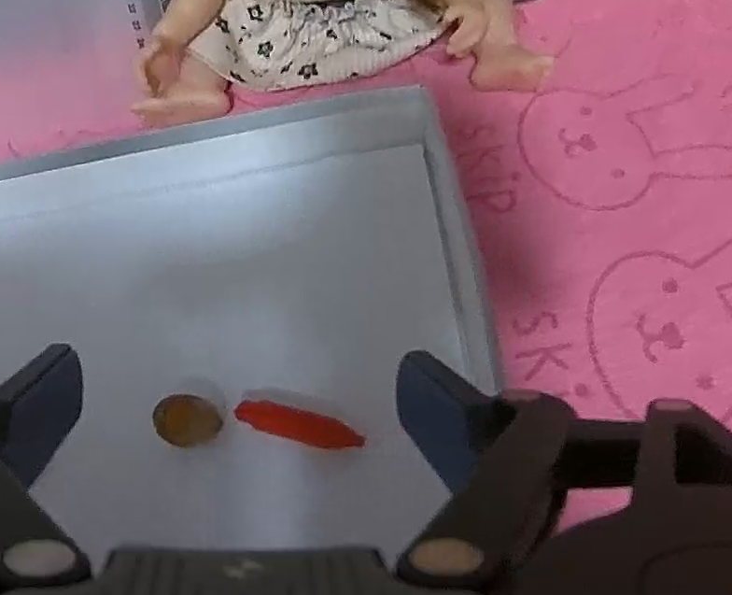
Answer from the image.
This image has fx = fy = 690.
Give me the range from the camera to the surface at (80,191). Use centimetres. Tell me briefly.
The camera sees the surface at (80,191) at a depth of 31.1 centimetres.
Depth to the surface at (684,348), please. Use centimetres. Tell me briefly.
The z-distance from the camera to the surface at (684,348) is 23.9 centimetres.
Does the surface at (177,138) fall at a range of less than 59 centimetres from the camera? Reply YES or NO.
YES
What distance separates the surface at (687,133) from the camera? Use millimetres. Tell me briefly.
The surface at (687,133) sits 297 millimetres from the camera.
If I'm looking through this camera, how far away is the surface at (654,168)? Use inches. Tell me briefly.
Relative to the camera, the surface at (654,168) sits at a depth of 11.4 inches.
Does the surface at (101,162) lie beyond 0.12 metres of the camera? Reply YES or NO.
YES
